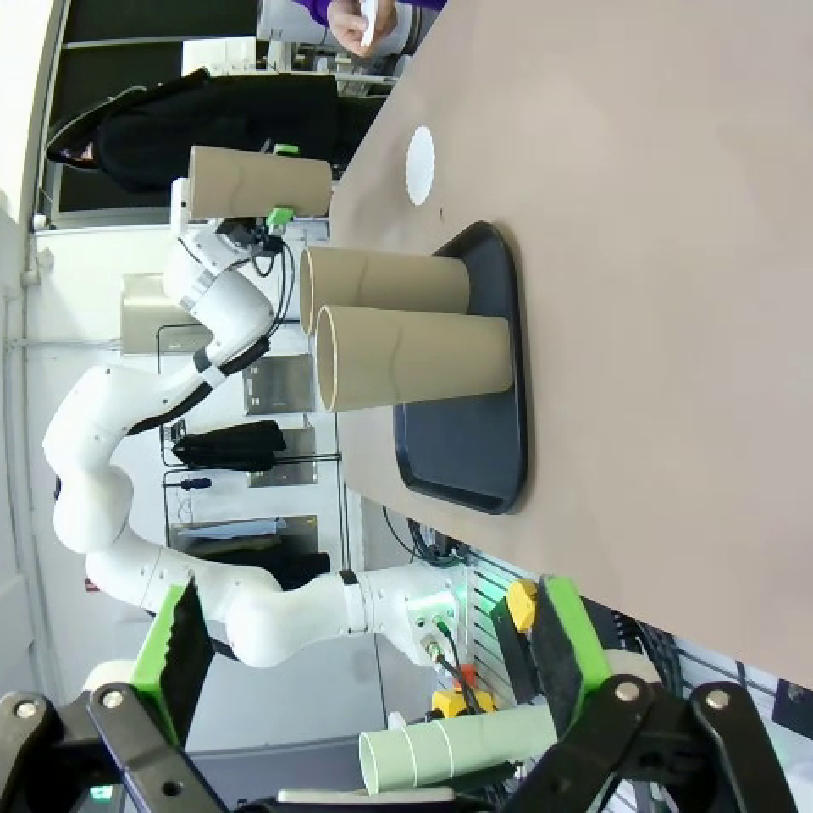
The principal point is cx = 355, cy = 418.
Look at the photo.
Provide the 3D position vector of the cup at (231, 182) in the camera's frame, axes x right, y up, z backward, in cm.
(-14.1, 27.4, -64.3)

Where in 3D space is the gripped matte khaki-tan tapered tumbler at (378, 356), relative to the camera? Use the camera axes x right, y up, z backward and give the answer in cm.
(1.7, 5.1, -45.6)

